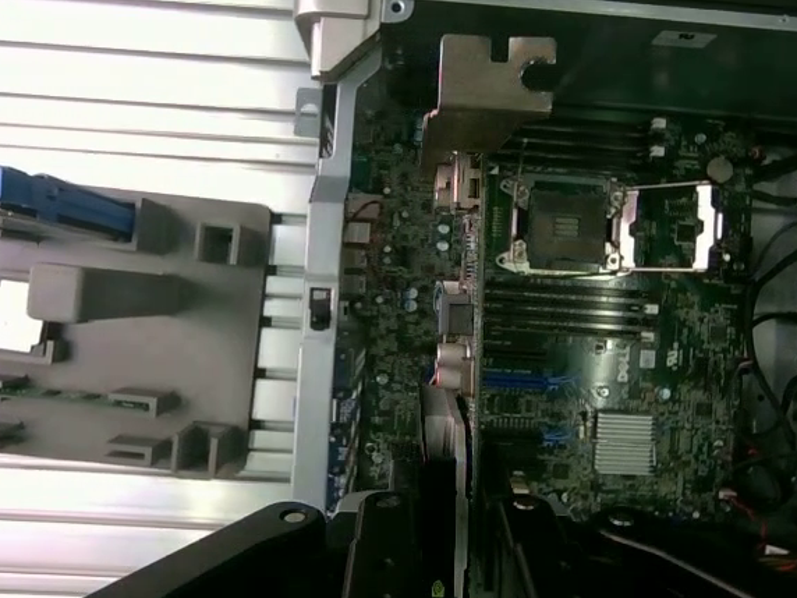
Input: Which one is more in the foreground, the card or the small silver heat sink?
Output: The card
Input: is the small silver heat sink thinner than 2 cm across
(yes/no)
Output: No
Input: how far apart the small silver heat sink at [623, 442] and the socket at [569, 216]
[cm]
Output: 17.2 cm
